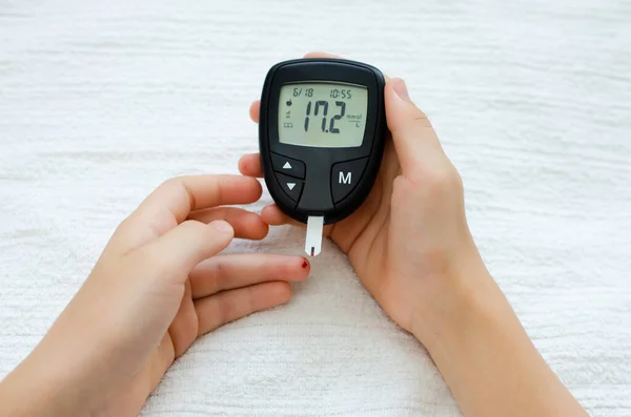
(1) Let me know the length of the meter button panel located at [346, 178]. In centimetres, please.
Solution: 2.5
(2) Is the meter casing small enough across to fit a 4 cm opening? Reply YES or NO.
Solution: NO.
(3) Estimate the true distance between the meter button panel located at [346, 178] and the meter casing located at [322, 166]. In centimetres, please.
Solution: 1.3
